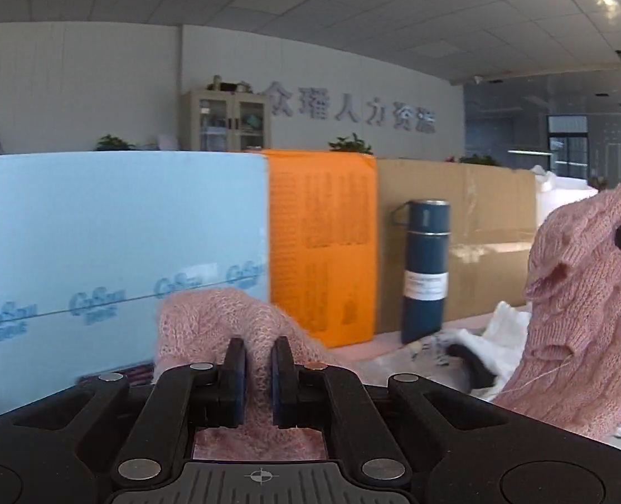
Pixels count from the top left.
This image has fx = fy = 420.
Depth-wise, of pixel (180, 64) and pixel (411, 332), the nearer is pixel (411, 332).
In terms of distance to the camera, between pixel (369, 215) and pixel (215, 155) the larger belongs to pixel (369, 215).
The 3D distance between pixel (215, 155) and pixel (420, 136) comes to 5718 mm.
Subtracting the depth of pixel (309, 60) from that of pixel (420, 136) gives 1148 mm.
